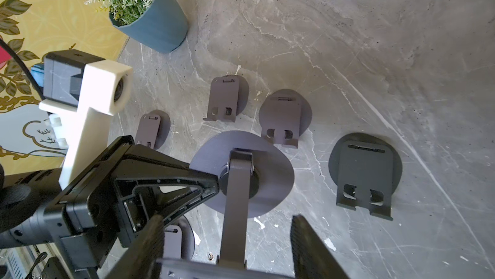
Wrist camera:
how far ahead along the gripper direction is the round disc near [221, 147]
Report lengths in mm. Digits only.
73
